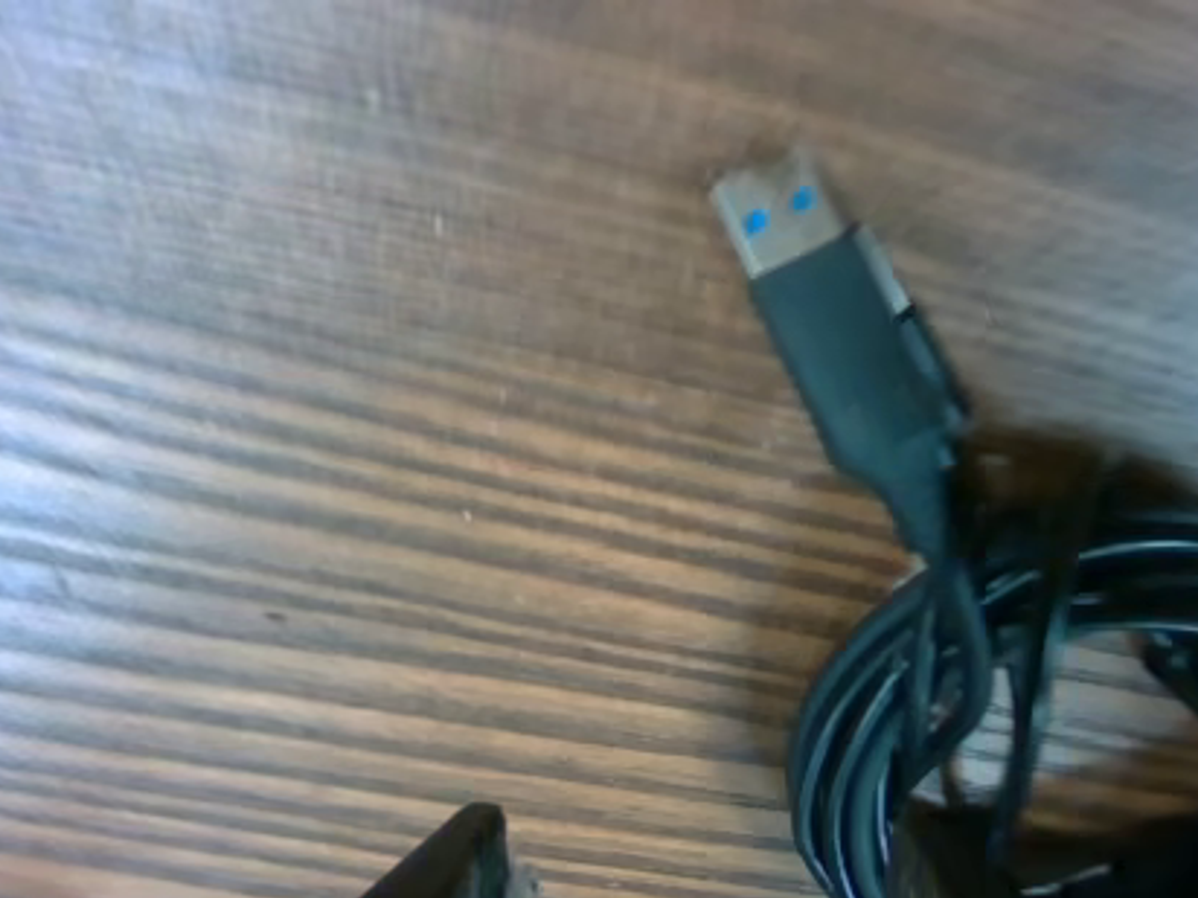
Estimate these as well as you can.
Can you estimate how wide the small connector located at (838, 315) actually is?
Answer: 1.8 centimeters
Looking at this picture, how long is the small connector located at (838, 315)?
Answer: 5.4 centimeters
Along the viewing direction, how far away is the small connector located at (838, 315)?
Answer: 11.8 centimeters
